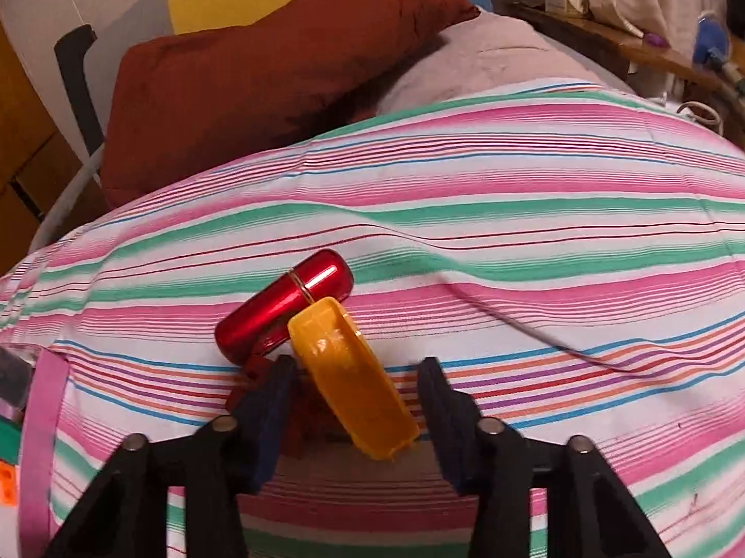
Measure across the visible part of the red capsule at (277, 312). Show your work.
Real size ~ 7.0 cm
Opposite edges: (221, 353), (346, 263)
Size in pixels = sqrt((346 - 221)**2 + (353 - 263)**2) = 154 px
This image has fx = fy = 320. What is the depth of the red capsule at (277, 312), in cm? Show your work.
Depth = focal length * real size / size in pixels = 320 * 7.0 / 154 = 14.5 cm
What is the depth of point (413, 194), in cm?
18.3
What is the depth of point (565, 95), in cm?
21.2
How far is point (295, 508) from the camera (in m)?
0.100
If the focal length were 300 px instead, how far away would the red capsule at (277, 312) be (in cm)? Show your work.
Depth = focal length * real size / size in pixels = 300 * 7.0 / 154 = 13.6 cm
